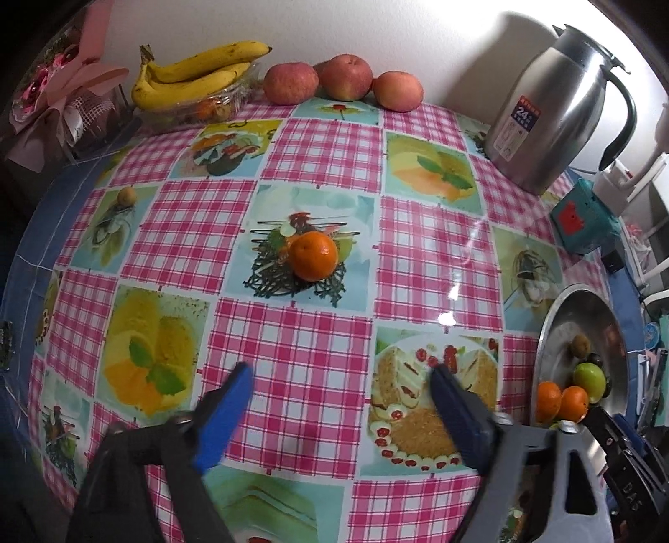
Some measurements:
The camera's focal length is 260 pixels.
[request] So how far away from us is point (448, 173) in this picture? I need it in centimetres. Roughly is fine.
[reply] 26 cm
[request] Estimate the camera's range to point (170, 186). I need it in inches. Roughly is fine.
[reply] 9 in
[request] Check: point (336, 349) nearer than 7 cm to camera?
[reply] Nope
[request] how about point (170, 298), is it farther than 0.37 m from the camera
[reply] Nope
